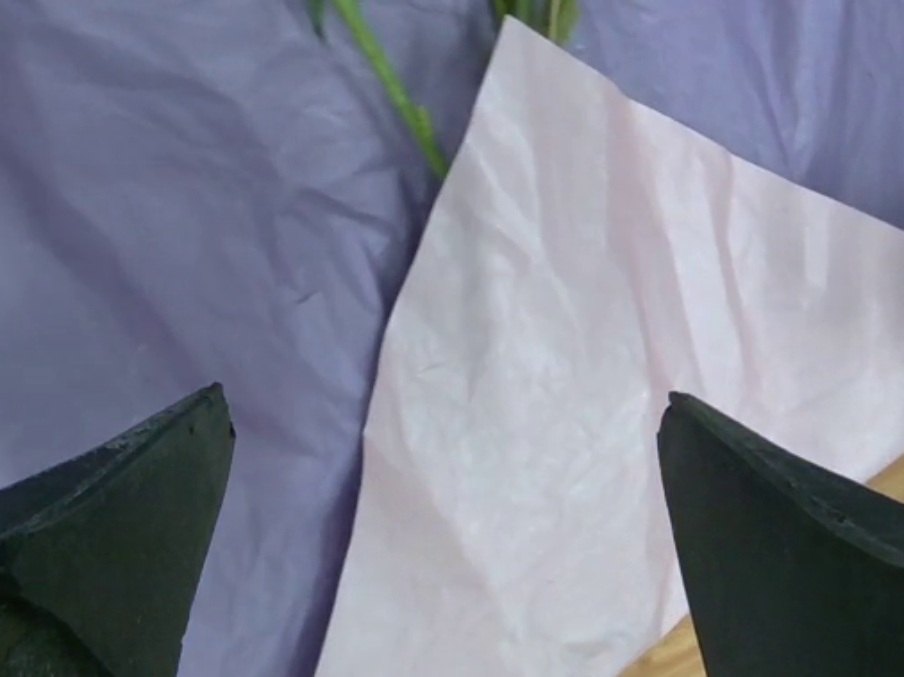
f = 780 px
Please find the distance between the lilac paper sheet at (56, 192) and the gripper's fingertips. Report lengths in mm. Number only.
122
